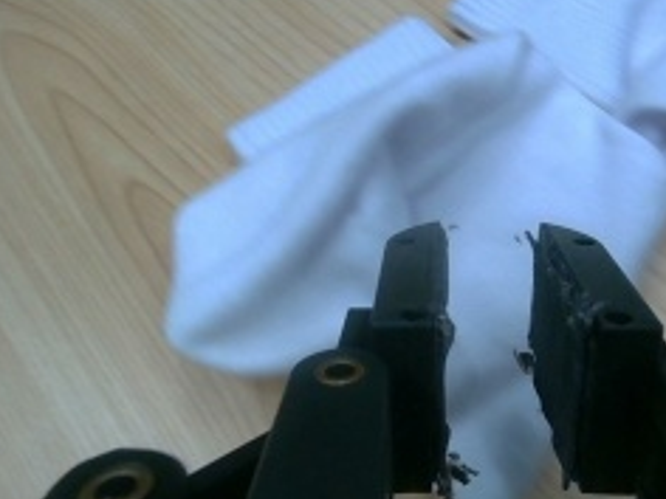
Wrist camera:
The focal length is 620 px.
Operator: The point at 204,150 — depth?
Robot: Roughly 0.188 metres from the viewpoint.
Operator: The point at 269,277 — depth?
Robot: Roughly 0.136 metres from the viewpoint.
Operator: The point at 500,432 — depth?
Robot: Roughly 0.114 metres from the viewpoint.
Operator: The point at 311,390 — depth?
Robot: Roughly 0.069 metres from the viewpoint.
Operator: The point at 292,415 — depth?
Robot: Roughly 0.065 metres from the viewpoint.
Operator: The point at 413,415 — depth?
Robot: Roughly 0.077 metres from the viewpoint.
